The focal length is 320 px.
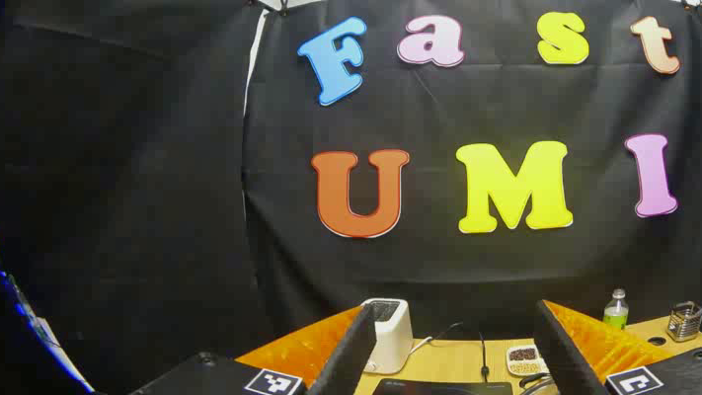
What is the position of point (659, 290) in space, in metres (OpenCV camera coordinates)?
(0.854, 0.361, 0.557)

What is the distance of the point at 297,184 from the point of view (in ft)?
3.48

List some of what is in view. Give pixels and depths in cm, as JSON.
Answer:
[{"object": "metal holder", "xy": [684, 321], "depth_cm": 36.7}, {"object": "small dish", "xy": [524, 358], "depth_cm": 57.2}, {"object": "green bottle", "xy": [615, 310], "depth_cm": 46.6}, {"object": "white toaster", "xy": [390, 333], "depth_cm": 62.1}]

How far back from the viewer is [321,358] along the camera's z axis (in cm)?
10.4

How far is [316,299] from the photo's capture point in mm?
1029

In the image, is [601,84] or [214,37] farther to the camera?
[214,37]

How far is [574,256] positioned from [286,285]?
941 millimetres

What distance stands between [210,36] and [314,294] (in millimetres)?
1089

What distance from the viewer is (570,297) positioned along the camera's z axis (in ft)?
2.36

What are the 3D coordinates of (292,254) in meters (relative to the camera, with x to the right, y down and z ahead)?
(-0.208, 0.216, 1.057)

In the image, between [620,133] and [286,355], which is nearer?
[286,355]

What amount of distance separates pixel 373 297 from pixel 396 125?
624 millimetres

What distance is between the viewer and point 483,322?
2.728 feet

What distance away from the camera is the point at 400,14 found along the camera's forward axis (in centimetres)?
100.2

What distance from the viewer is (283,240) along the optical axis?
1.07m

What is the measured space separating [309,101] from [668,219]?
1.28 metres

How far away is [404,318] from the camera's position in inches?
27.93

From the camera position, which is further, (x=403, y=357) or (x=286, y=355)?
(x=403, y=357)
